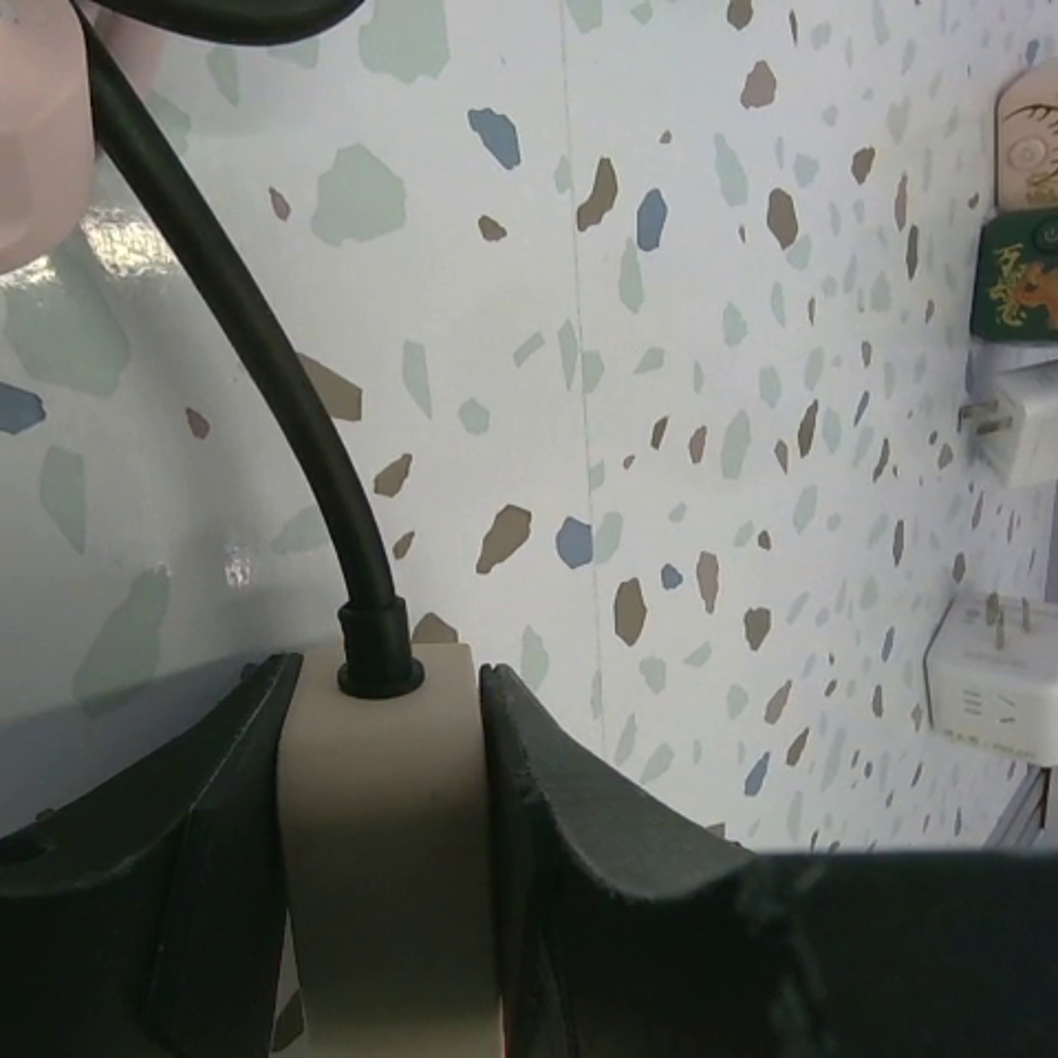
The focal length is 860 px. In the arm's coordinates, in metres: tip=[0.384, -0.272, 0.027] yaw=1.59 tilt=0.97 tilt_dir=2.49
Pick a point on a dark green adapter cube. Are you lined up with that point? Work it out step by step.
Dark green adapter cube: at (1054, 270)
Spot straight below the gripper: (336, 658)
Error right in the picture ≈ 0.360 m
Error up in the picture ≈ 0.108 m
Picture right, in the arm's axes = (cos(yaw), sin(yaw)) = (cos(1.59), sin(1.59)) = (-0.019, 1.000)
Picture up, in the arm's axes = (-sin(yaw), cos(yaw)) = (-1.000, -0.019)
Move = error right × picture right + error up × picture up = 0.360 × (-0.019, 1.000) + 0.108 × (-1.000, -0.019) = (-0.115, 0.358) m
Target = tip + move = (0.384, -0.272) + (-0.115, 0.358) = (0.269, 0.086) m
Length of the move = √((-0.115)² + 0.358²) = 0.376 m
Lined up (within 0.02 m)? 0.376 ≥ 0.02, so no
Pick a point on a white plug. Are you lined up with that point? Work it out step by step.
White plug: at (1010, 660)
Spot straight below the gripper: (336, 658)
Error right in the picture ≈ 0.361 m
Error up in the picture ≈ -0.065 m
Picture right, in the arm's axes = (cos(yaw), sin(yaw)) = (cos(1.59), sin(1.59)) = (-0.019, 1.000)
Picture up, in the arm's axes = (-sin(yaw), cos(yaw)) = (-1.000, -0.019)
Move = error right × picture right + error up × picture up = 0.361 × (-0.019, 1.000) + (-0.065) × (-1.000, -0.019) = (0.058, 0.362) m
Target = tip + move = (0.384, -0.272) + (0.058, 0.362) = (0.442, 0.090) m
Length of the move = √(0.058² + 0.362²) = 0.367 m
Lined up (within 0.02 m)? 0.367 ≥ 0.02, so no
